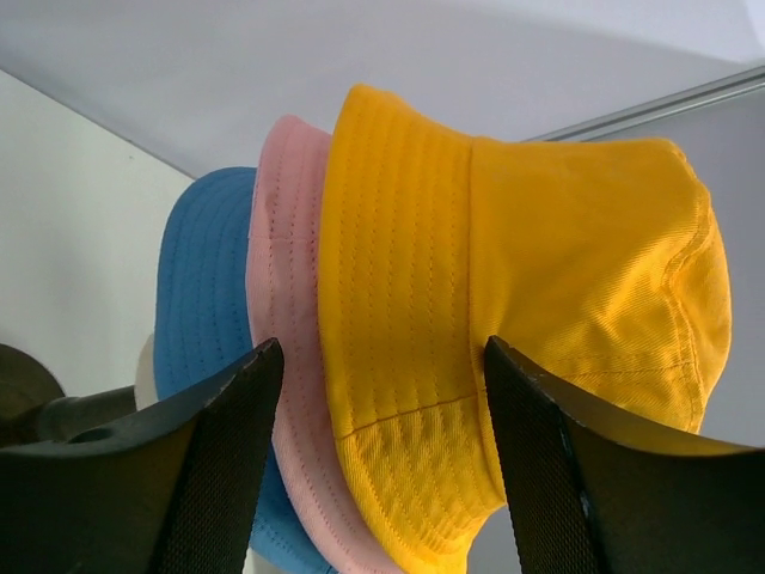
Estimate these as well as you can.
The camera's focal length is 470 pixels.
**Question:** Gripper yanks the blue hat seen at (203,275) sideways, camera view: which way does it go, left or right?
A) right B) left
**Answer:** A

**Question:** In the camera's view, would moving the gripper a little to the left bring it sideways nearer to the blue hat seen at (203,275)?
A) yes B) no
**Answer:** A

